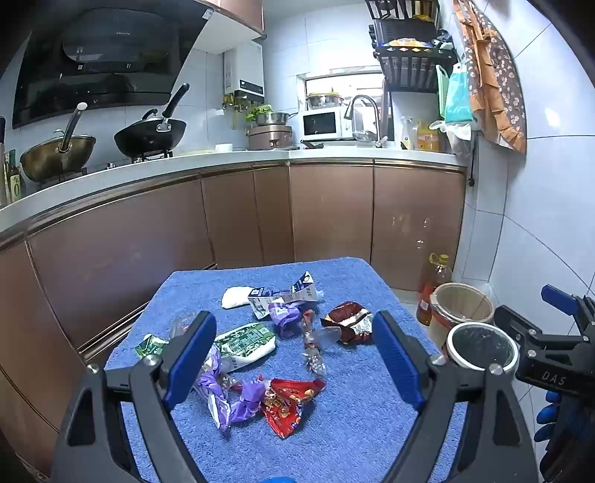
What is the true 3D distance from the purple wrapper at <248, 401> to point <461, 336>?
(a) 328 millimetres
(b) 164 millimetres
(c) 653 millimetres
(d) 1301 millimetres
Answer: (c) 653 millimetres
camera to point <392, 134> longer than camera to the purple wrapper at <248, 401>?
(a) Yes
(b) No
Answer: (a) Yes
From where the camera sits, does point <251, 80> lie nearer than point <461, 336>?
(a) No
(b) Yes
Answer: (a) No
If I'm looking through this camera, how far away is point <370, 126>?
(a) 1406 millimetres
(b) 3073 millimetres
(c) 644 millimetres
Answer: (a) 1406 millimetres
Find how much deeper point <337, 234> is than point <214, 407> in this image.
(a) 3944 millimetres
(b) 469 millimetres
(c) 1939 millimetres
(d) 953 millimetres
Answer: (d) 953 millimetres
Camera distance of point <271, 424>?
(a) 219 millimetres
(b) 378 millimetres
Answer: (a) 219 millimetres
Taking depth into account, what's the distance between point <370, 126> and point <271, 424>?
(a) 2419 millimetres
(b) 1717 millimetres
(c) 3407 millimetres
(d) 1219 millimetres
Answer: (b) 1717 millimetres
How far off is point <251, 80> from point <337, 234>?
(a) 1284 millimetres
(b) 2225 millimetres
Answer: (a) 1284 millimetres
